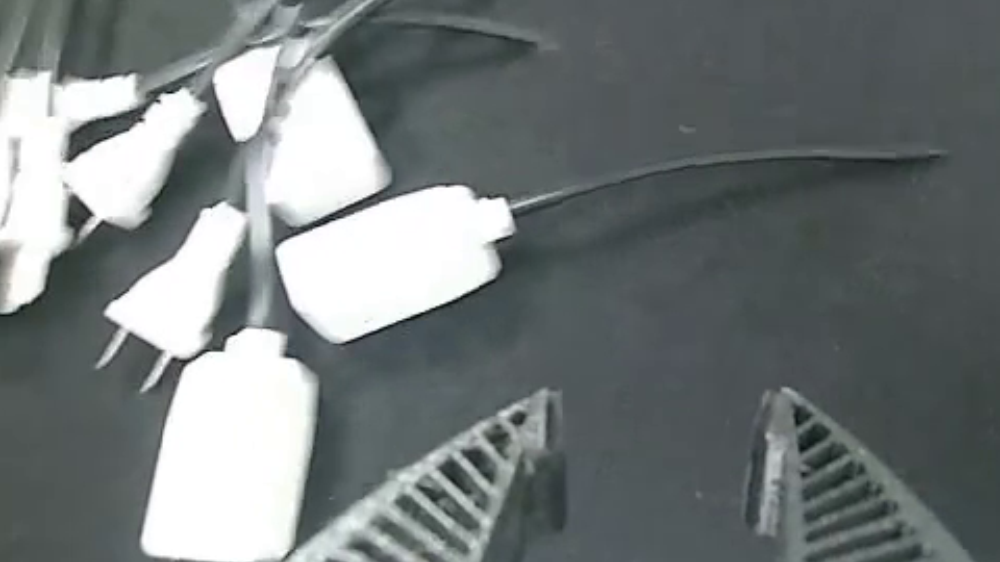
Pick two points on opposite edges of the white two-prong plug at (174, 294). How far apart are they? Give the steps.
Physical span ≈ 2.0 cm
Opposite edges: (151, 271), (209, 328)
Span in pixels = √((209 - 151)² + (328 - 271)²) = 81 px
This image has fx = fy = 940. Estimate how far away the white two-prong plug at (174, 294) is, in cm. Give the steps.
Depth = focal length × physical span / span in pixels = 940 × 2.0 / 81 = 23.2 cm
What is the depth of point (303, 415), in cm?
23.3
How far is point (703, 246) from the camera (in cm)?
26.1
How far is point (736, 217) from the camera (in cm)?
26.3
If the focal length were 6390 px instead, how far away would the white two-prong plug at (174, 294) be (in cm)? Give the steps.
Depth = focal length × physical span / span in pixels = 6390 × 2.0 / 81 = 157.8 cm
